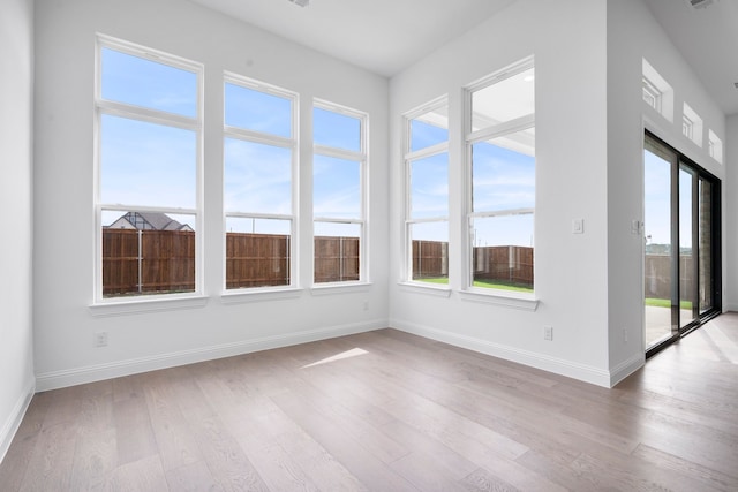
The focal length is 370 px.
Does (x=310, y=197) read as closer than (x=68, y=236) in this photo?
No

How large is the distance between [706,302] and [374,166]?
528cm

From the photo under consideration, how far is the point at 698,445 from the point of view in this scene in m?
2.01

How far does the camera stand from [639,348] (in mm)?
3295

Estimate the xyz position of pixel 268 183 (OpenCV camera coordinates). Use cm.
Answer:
(-109, -67, 401)

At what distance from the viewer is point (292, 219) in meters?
4.16

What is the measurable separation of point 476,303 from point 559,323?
0.86 meters

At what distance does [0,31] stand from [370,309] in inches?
156

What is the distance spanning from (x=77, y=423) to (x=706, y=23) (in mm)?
6239

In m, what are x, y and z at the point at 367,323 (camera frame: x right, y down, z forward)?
(-0.02, 0.98, 4.75)

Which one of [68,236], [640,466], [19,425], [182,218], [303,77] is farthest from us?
[303,77]

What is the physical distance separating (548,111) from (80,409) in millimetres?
4216

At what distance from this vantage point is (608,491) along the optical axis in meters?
1.64

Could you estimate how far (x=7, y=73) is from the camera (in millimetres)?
2129

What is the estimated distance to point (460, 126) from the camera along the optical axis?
3998mm

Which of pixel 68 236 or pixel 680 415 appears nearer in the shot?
pixel 680 415

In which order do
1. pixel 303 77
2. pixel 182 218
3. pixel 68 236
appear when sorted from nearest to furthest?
pixel 68 236
pixel 182 218
pixel 303 77

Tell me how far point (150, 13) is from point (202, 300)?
101 inches

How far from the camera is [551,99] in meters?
3.20

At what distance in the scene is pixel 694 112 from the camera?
4711 mm

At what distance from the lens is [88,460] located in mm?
1910

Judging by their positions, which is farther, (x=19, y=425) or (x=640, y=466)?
(x=19, y=425)

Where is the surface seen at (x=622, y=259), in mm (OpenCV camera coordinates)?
(2070, 113, 3047)
